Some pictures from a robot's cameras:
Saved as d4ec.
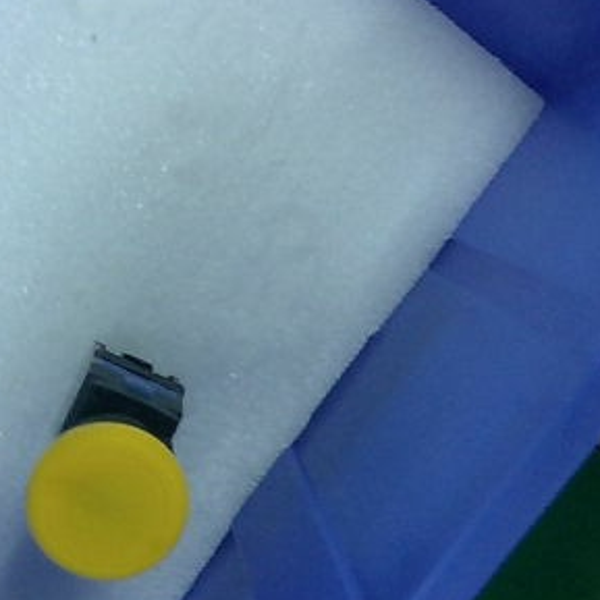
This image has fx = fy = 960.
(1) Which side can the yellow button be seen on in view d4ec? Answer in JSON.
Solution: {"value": "left"}
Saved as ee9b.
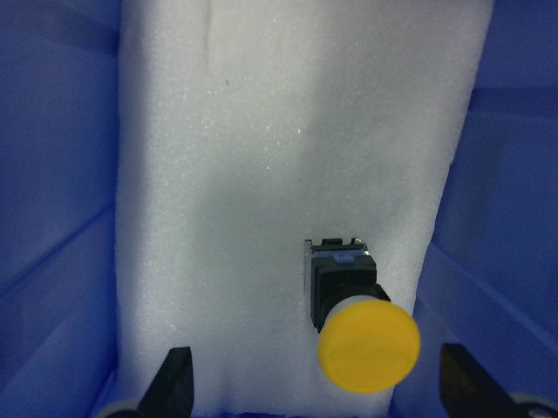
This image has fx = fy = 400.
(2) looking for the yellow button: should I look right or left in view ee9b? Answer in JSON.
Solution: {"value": "right"}
